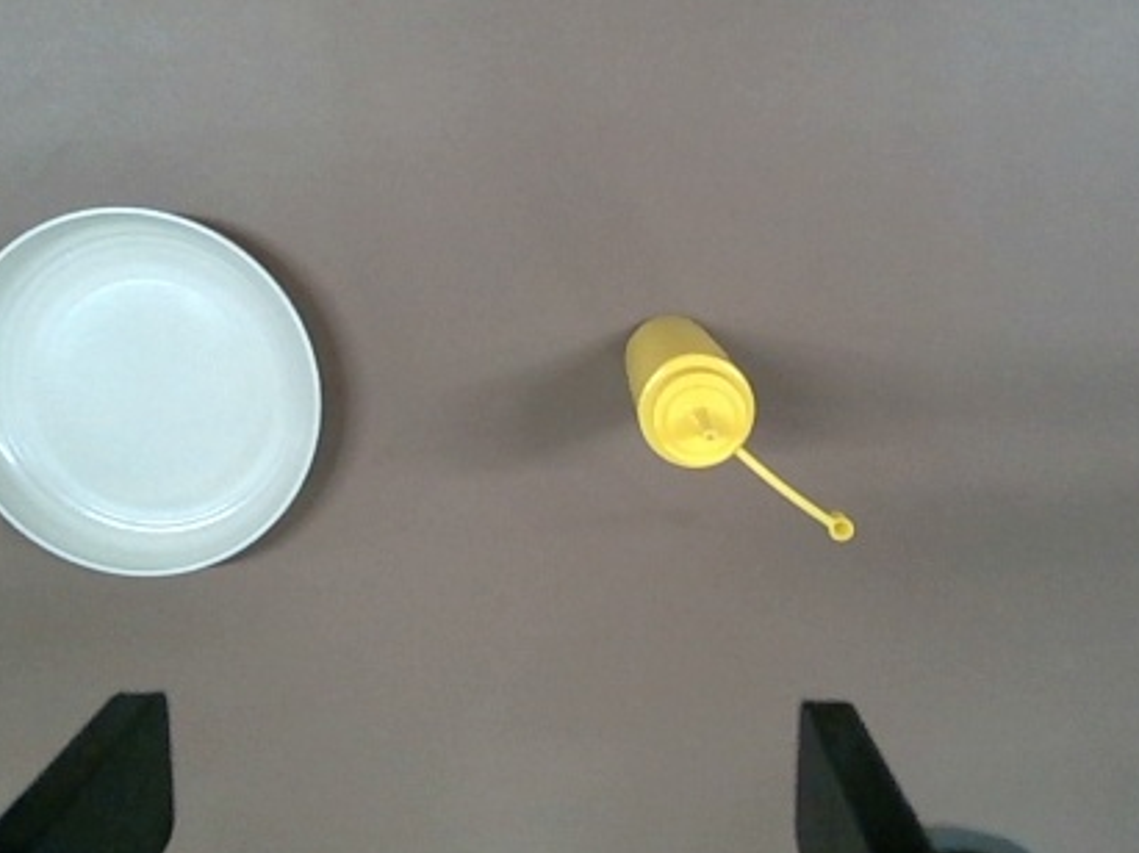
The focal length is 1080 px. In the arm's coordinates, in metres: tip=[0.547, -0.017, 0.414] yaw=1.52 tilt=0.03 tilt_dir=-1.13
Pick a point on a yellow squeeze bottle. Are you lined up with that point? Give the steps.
Yellow squeeze bottle: at (696, 397)
Spot straight below the gripper: (556, 345)
Offset right in the picture ≈ 0.060 m
Offset up in the picture ≈ -0.001 m
Picture right, in the arm's axes = (cos(yaw), sin(yaw)) = (cos(1.52), sin(1.52)) = (0.051, 0.999)
Picture up, in the arm's axes = (-sin(yaw), cos(yaw)) = (-0.999, 0.051)
Move = offset right * picture right + offset up * picture up = 0.060 * (0.051, 0.999) + (-0.001) * (-0.999, 0.051) = (0.004, 0.060) m
Target = tip + move = (0.547, -0.017) + (0.004, 0.060) = (0.551, 0.043) m
Distance to move = sqrt(0.004^2 + 0.060^2) = 0.060 m
Lined up (within 0.02 m)? 0.060 >= 0.02, so no
